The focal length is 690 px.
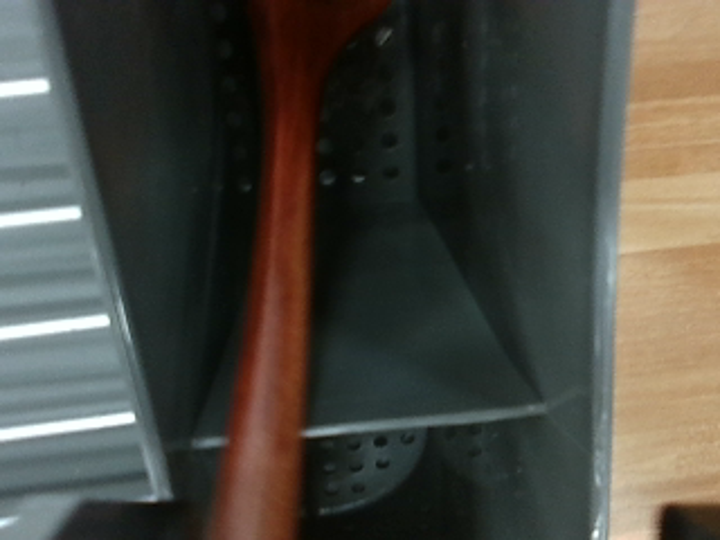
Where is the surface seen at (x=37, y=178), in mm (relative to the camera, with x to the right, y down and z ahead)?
(-89, -24, 184)

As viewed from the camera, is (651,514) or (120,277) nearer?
(120,277)

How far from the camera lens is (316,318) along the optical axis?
4.78 inches

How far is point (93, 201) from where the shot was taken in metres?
0.068

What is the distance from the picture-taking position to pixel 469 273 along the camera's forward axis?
13.1cm

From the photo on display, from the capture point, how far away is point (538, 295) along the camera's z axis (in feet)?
0.309

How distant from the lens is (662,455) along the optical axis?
0.292 metres

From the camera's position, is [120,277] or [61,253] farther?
[61,253]

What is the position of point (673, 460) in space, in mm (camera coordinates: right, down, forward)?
(128, 81, 294)

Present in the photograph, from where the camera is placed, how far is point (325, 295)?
13.0 centimetres

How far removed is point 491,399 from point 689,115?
181 mm

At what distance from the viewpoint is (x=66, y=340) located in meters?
0.204

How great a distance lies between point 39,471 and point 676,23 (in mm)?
248

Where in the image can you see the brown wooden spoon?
(282, 226)

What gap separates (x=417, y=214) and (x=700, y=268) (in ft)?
0.480

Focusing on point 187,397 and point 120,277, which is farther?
point 187,397

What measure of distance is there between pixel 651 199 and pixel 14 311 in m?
0.210

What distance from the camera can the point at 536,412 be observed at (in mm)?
94
